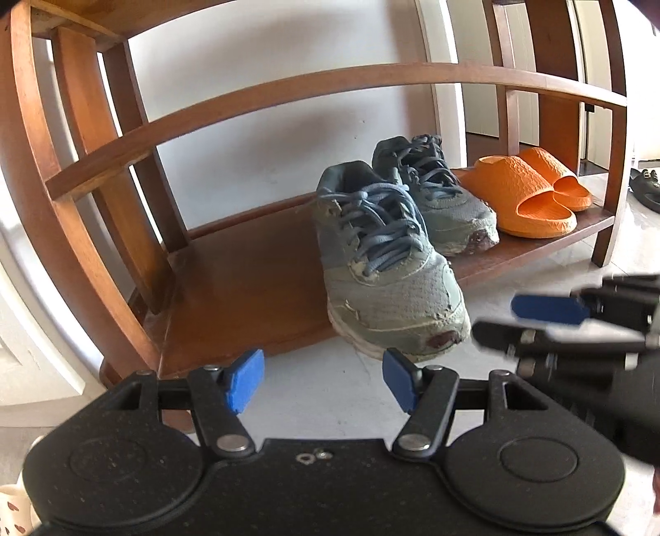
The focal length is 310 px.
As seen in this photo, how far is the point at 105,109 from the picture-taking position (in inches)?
9.08

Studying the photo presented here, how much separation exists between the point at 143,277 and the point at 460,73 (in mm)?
335

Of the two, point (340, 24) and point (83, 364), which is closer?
point (83, 364)

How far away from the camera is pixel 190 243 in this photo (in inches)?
17.71

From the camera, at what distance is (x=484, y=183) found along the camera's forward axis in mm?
317

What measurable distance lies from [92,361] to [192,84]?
44.3 cm

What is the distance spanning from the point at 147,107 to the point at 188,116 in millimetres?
405

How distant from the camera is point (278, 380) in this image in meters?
0.326

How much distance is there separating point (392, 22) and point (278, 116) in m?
0.282

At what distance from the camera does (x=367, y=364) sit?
0.323 meters

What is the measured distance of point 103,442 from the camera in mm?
49

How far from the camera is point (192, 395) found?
7.7 centimetres

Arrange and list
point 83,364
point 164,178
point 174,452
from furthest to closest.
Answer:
point 164,178
point 83,364
point 174,452

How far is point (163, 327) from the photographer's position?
28.5cm

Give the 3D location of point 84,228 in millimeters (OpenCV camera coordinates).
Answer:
(-172, -38, 169)

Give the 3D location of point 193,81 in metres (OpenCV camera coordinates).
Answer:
(-0.221, -0.334, 0.401)

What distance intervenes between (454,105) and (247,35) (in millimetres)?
402

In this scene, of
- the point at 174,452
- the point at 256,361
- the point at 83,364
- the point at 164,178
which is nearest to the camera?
the point at 174,452

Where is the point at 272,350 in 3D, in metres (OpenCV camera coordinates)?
(-0.043, 0.056, 0.245)

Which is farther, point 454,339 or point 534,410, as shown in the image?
point 454,339

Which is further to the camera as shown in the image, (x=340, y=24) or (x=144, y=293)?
(x=340, y=24)

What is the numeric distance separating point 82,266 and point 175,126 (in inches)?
4.43

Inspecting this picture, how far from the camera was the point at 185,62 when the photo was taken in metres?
0.377
